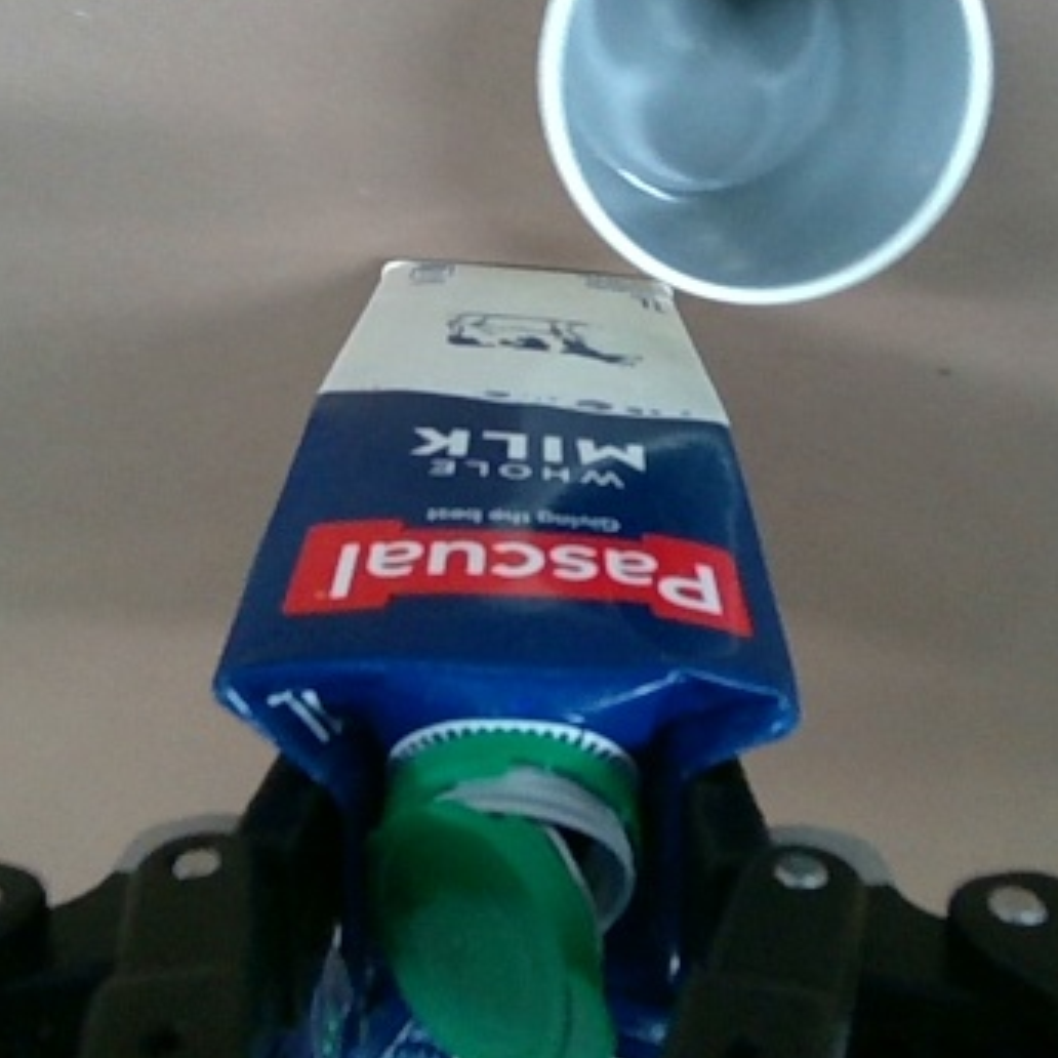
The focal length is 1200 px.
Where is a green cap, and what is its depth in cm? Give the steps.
Location: (490, 933)
Edges: (372, 894), (596, 912)
Size in the image = sqrt((596 - 372)^2 + (912 - 894)^2) = 225 px
Physical size: about 2.4 cm
Distance from the camera = focal length * physical size / size in the image = 1200 * 2.4 / 225 = 12.8 cm
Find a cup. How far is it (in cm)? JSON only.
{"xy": [770, 32], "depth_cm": 29.9}
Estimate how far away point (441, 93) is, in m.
0.306
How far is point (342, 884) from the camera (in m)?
0.135
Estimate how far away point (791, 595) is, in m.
0.354
